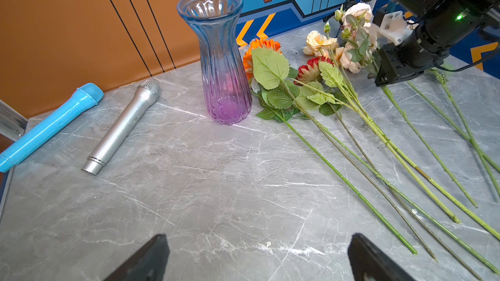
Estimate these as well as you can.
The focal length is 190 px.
In the gripper's camera frame: up or down to point at the vase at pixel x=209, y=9? Use a full sentence.

To be aimed dead at the vase, I should move in my camera view up.

Tell me whether the vase is left or right of the end effector. Use a full sentence.

Horizontally, the vase is offset from the gripper to the left.

how much further forward from the gripper tips to the vase
In centimetres, please. Round it. Use a full sentence.

The axial distance from the jaws to the vase is 31 cm.

